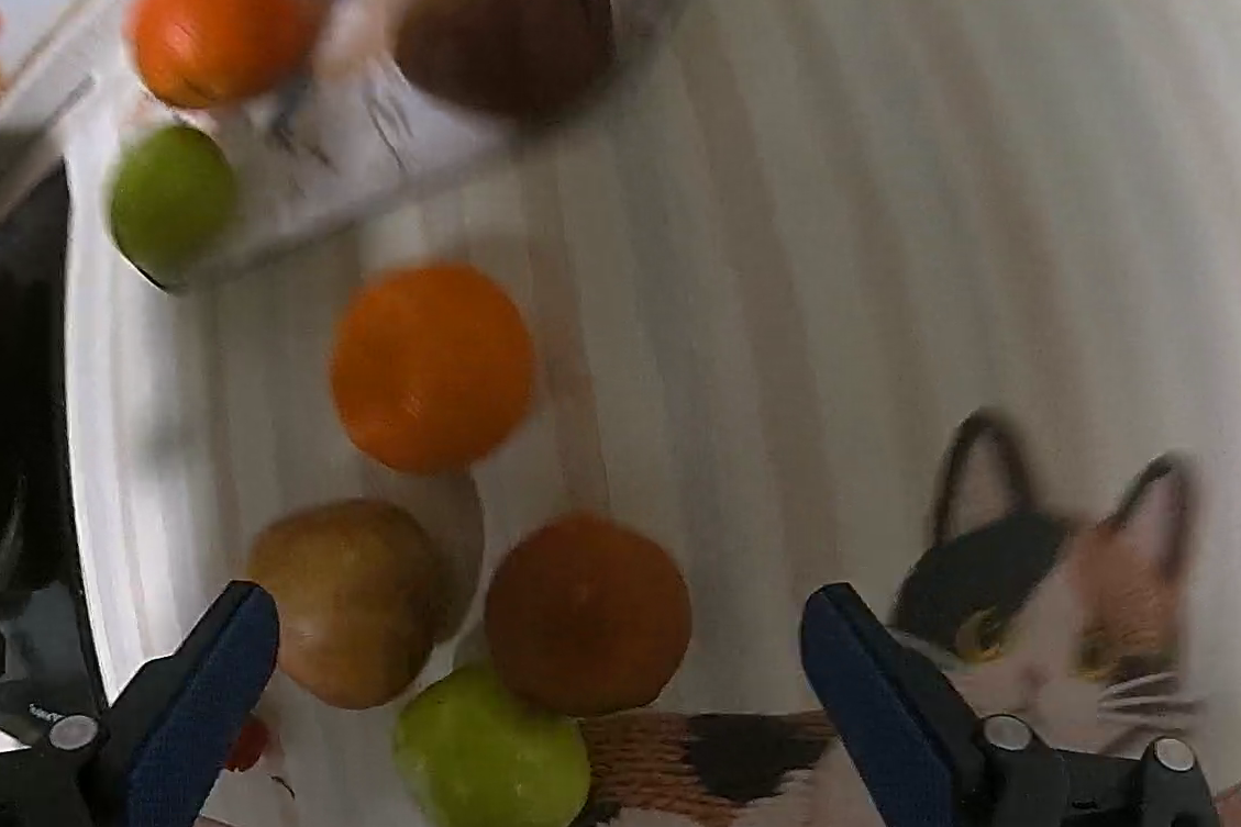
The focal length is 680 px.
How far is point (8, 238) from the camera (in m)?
0.388
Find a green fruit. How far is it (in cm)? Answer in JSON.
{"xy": [496, 771], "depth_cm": 16.6}
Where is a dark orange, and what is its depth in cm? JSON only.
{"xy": [434, 355], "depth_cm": 17.7}
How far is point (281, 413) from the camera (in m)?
0.259
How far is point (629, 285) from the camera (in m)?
0.205
